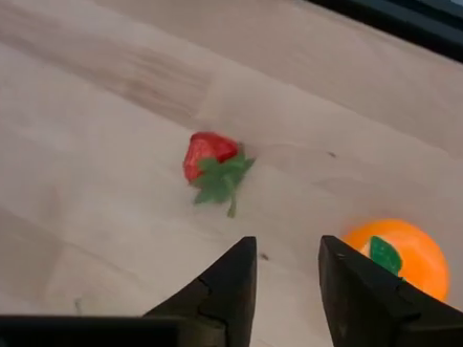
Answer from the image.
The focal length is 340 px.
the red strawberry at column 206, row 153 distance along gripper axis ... 6.6 cm.
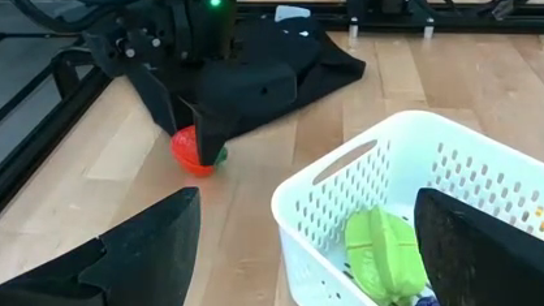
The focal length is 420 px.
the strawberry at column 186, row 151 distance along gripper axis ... 23.9 cm.
